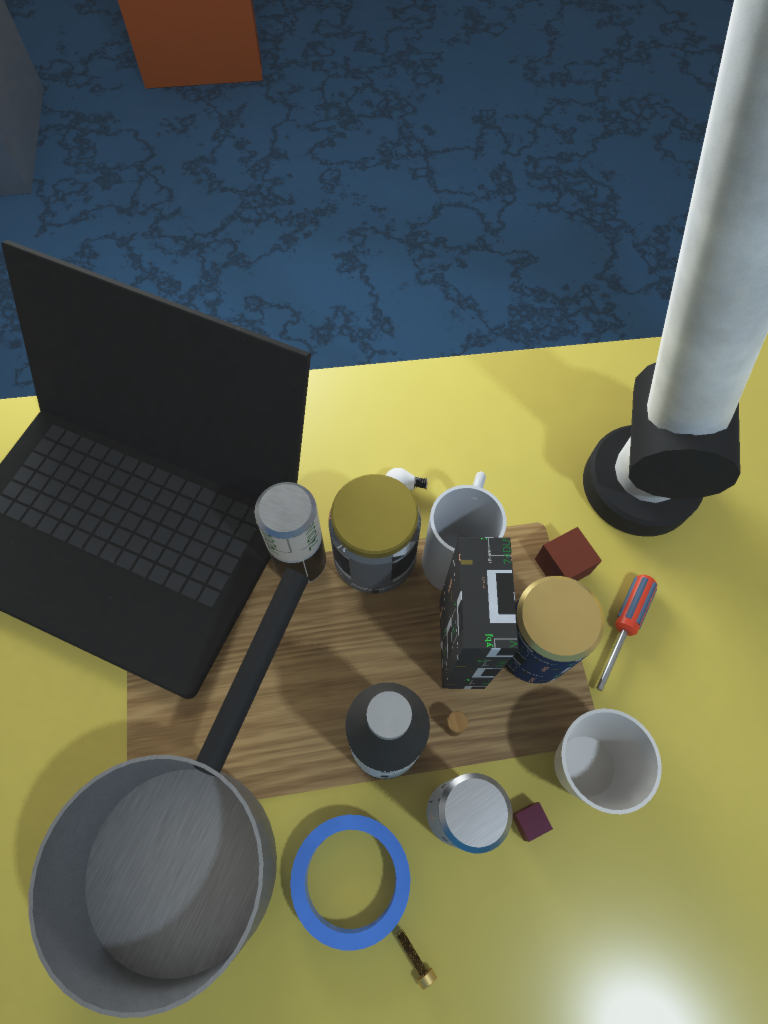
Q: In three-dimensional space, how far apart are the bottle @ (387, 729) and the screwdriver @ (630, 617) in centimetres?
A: The distance is about 32.0 centimetres.
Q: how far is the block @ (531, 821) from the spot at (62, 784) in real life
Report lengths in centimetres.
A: I'd say 41.8 centimetres.
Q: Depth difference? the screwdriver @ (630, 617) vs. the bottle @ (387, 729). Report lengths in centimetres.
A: My estimate is 21.2 centimetres.
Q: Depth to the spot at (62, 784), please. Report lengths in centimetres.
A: About 61.2 centimetres.
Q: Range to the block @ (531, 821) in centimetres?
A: 58.3 centimetres or so.
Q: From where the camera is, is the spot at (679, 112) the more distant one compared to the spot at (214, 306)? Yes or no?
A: yes
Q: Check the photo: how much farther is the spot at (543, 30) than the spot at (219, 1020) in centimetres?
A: Roughly 157.9 centimetres.
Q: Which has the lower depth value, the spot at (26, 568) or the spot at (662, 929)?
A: It looks like the spot at (662, 929) is nearer.
